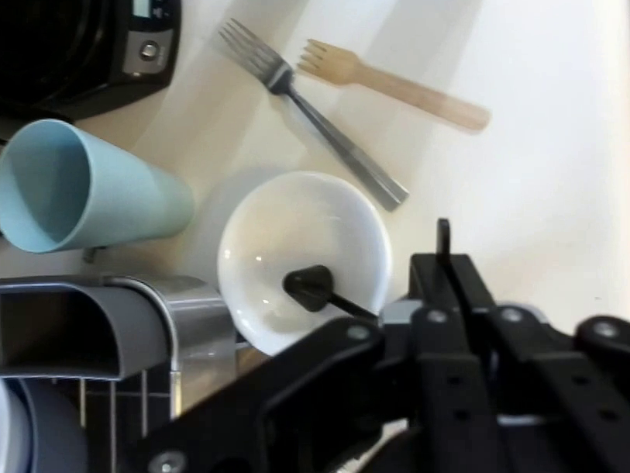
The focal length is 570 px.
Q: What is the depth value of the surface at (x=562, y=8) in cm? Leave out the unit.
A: 37.1
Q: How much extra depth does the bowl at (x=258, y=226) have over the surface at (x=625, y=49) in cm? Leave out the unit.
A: 7.2
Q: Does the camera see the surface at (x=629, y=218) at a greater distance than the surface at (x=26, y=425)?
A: nope
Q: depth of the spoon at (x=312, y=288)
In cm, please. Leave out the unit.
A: 40.5
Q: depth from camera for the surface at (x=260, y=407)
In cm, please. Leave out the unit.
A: 9.8
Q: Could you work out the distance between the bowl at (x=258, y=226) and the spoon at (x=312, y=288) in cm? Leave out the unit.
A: 6.5
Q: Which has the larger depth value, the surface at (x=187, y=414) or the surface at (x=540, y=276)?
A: surface at (x=540, y=276)
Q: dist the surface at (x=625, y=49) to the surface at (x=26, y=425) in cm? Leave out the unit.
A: 50.5
